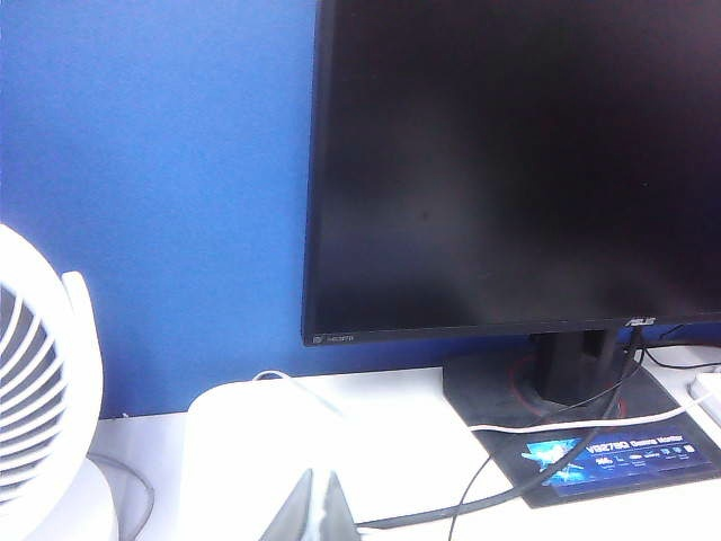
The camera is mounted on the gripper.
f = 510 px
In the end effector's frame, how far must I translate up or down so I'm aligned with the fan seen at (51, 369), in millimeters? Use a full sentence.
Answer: In the gripper's own frame, the vertical correction needed to align with the fan seen at (51, 369) is 108 millimeters down.
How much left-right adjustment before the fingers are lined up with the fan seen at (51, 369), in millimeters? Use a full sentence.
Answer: Laterally, the fan seen at (51, 369) lies away from the gripper tips by 171 millimeters to the left.
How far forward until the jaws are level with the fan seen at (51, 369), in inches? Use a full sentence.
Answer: Only counting the approach direction, the fan seen at (51, 369) is forward of the fingertip plane by 6.3 inches.
